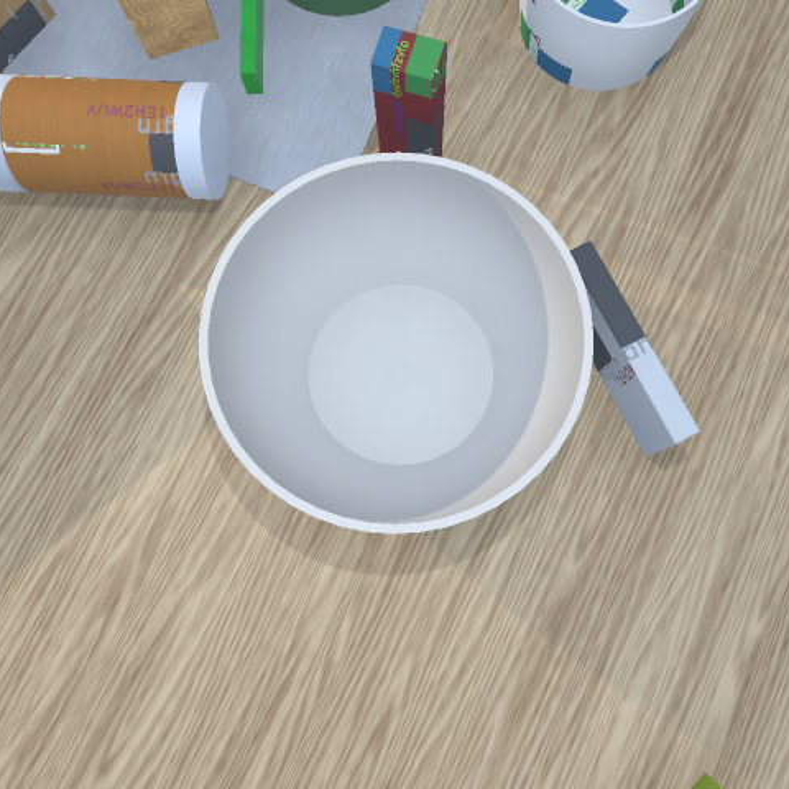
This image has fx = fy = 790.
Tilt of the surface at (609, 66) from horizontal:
84°
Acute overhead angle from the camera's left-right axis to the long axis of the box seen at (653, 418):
64°
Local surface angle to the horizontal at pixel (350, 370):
0°
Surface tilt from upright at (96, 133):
65°
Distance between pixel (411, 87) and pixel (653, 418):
21.8 cm
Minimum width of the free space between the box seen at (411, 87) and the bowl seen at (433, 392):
2.4 cm
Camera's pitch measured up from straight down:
12°
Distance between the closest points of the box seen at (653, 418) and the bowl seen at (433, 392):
1.4 cm
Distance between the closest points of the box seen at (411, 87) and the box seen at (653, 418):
9.8 cm
